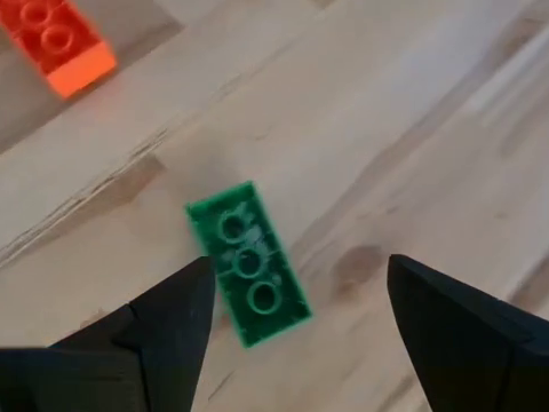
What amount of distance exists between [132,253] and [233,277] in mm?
52

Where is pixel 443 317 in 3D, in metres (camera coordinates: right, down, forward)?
(0.035, 0.023, 0.077)

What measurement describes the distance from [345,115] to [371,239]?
6.8 cm

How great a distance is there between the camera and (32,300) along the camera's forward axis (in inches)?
6.33

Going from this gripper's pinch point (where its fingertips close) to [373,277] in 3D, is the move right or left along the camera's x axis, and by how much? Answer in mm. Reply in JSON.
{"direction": "right", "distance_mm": 40}

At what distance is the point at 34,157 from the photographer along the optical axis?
0.174 meters

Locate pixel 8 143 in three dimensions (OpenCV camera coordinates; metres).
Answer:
(-0.127, -0.030, 0.174)

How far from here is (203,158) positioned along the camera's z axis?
18.5 cm

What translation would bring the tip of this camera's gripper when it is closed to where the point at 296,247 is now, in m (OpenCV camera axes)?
(0.002, 0.002, 0.073)

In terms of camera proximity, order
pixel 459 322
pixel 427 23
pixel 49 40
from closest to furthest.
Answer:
pixel 459 322 < pixel 49 40 < pixel 427 23

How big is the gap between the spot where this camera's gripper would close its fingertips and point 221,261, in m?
0.054

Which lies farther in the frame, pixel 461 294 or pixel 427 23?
pixel 427 23

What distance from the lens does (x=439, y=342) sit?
0.079 meters

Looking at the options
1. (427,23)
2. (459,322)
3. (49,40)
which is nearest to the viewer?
(459,322)

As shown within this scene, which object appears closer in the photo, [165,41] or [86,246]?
[86,246]

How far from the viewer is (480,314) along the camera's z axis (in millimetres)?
69

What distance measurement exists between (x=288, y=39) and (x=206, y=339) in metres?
0.171

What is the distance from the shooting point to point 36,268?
16.4 centimetres

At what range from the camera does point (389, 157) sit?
0.654 feet

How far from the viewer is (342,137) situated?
198 millimetres

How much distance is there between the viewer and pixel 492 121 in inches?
8.40

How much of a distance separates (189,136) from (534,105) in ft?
0.661

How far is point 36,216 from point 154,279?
0.062 meters

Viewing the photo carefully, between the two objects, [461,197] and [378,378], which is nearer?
[378,378]

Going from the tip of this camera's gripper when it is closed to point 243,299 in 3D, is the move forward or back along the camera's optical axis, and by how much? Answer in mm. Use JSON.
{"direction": "forward", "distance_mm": 43}

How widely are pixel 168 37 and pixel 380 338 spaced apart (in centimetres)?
18.8

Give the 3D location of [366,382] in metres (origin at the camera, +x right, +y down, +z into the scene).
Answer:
(0.043, 0.083, 0.173)
